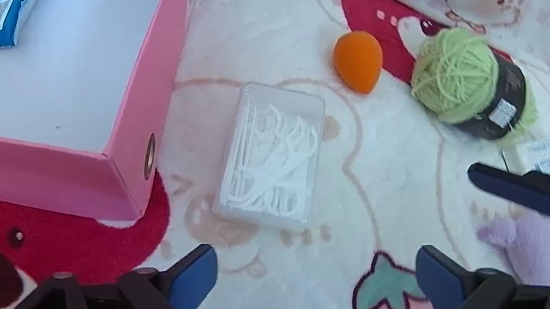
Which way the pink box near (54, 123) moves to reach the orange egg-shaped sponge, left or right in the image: right.
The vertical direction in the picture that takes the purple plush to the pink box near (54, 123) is up.
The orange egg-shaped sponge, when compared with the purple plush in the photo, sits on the left.
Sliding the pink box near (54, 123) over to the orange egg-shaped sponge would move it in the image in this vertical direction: up.
